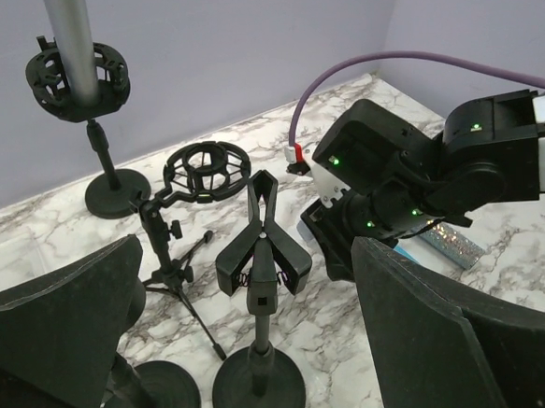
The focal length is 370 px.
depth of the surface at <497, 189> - 10.5 inches
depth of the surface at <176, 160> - 17.0 inches
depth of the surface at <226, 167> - 16.1 inches
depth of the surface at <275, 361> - 17.6 inches
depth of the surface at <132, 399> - 13.6 inches
